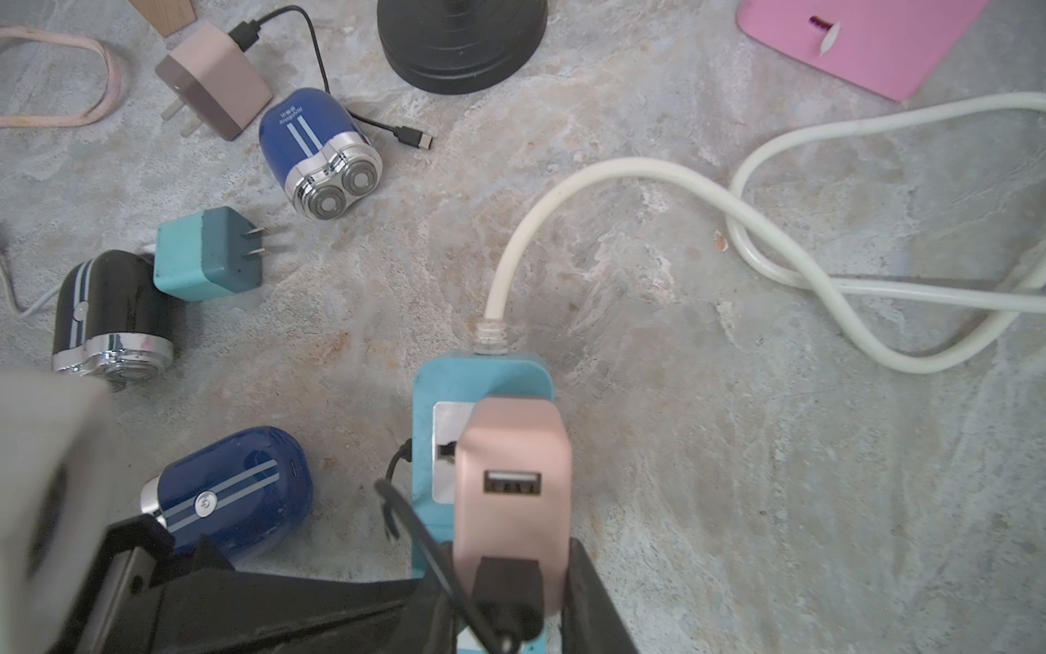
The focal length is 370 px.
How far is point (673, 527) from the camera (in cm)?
17.6
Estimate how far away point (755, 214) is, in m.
0.187
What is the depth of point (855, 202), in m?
0.202
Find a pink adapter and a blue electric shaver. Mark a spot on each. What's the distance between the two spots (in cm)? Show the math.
Pink adapter: at (509, 482), depth ≈ 8.2 cm
Blue electric shaver: at (237, 498), depth ≈ 17.0 cm
Offset in the image plane ≈ 13.1 cm
Depth offset = 17.0 - 8.2 = 8.8 cm
Straight-line distance = √(offset in the image plane² + depth offset²) = √(13.1² + 8.8²) = 15.8 cm
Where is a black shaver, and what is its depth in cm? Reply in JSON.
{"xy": [107, 316], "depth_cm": 19.5}
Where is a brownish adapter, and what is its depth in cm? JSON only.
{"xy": [215, 80], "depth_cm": 22.4}
